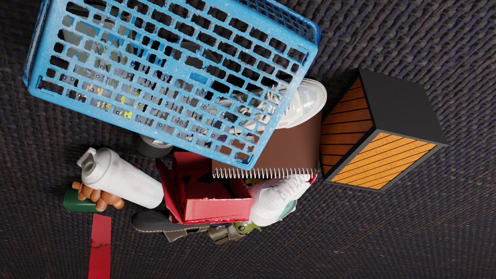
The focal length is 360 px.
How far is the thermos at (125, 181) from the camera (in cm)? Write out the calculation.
Edges: (79, 158), (162, 199)
Physical size across the view ≈ 22.1 cm
Size in the image = sqrt((162 - 79)^2 + (199 - 158)^2) = 93 px
Distance from the camera = focal length * physical size / size in the image = 360 * 22.1 / 93 = 85.5 cm
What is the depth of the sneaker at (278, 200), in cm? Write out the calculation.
Edges: (248, 190), (316, 177)
Physical size across the view ≈ 15.2 cm
Size in the image = sqrt((316 - 248)^2 + (190 - 177)^2) = 69 px
Distance from the camera = focal length * physical size / size in the image = 360 * 15.2 / 69 = 79.3 cm
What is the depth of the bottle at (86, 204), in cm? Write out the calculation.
Edges: (64, 192), (98, 212)
Physical size across the view ≈ 10.3 cm
Size in the image = sqrt((98 - 64)^2 + (212 - 192)^2) = 39 px
Distance from the camera = focal length * physical size / size in the image = 360 * 10.3 / 39 = 95.1 cm
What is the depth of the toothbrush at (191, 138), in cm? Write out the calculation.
Edges: (153, 140), (254, 137)
Physical size across the view ≈ 18.7 cm
Size in the image = sqrt((254 - 153)^2 + (140 - 137)^2) = 101 px
Distance from the camera = focal length * physical size / size in the image = 360 * 18.7 / 101 = 66.7 cm
